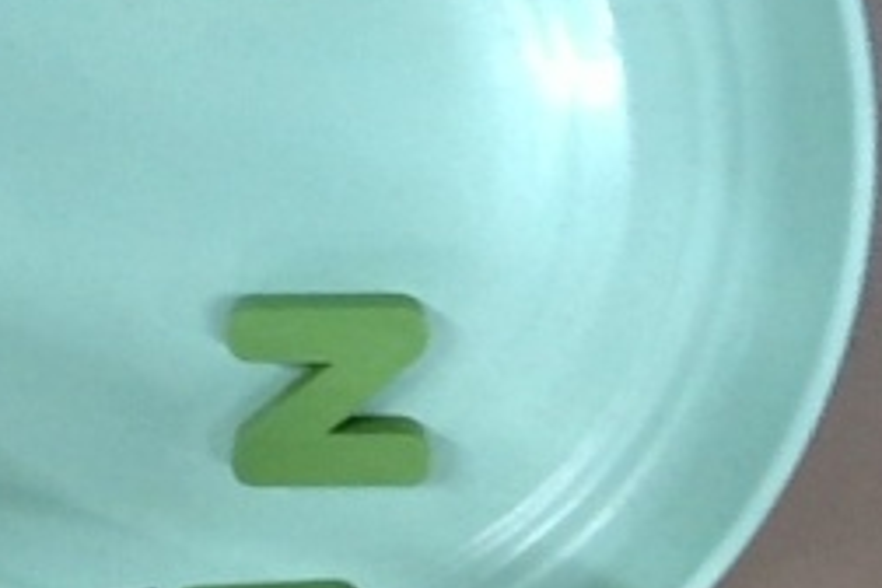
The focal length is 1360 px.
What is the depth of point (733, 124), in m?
0.20
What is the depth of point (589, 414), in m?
0.21
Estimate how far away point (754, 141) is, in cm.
20.2
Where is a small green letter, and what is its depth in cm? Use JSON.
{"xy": [358, 344], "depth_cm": 21.2}
